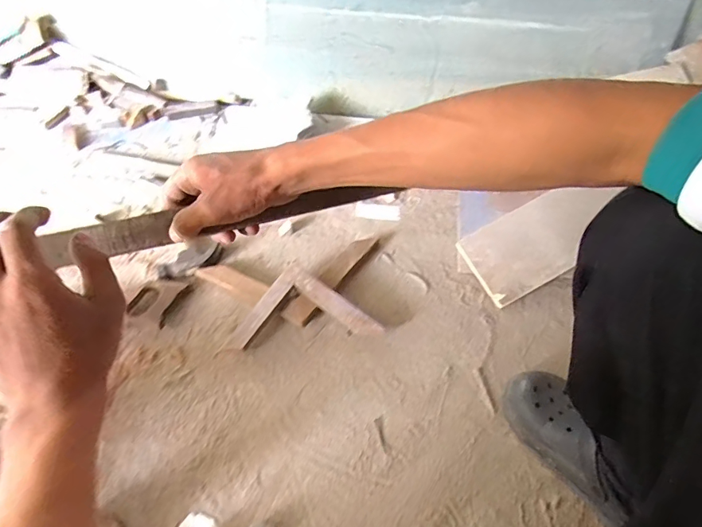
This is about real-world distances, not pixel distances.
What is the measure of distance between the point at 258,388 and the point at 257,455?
0.102 metres

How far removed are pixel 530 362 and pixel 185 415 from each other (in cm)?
56.2

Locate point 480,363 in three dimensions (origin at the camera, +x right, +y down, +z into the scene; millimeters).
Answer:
(214, 165, 747)

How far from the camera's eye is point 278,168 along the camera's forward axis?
14.02 inches

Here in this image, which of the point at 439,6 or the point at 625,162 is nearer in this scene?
the point at 625,162

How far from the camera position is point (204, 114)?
3.637ft

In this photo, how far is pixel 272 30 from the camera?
3.569 ft

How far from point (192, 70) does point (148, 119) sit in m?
0.173

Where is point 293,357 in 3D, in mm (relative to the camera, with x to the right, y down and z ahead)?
(-97, 157, 758)

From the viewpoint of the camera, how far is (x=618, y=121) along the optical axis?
269mm

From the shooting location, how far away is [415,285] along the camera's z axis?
84.3 centimetres

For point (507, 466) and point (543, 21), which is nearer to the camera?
point (507, 466)

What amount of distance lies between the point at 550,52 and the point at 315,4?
0.570 meters

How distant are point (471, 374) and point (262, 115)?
0.774 m

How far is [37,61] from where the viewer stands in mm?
1142

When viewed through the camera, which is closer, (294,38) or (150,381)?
(150,381)

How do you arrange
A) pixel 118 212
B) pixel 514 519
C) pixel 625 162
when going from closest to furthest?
1. pixel 625 162
2. pixel 514 519
3. pixel 118 212

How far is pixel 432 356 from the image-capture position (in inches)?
29.96

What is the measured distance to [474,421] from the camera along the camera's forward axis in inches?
27.43

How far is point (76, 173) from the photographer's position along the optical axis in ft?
3.377

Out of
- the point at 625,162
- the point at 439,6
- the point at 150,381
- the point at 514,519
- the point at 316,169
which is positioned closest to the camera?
the point at 625,162

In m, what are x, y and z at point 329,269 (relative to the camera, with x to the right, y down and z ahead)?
(-0.041, 0.011, 0.854)

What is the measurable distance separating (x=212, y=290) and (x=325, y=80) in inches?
23.70
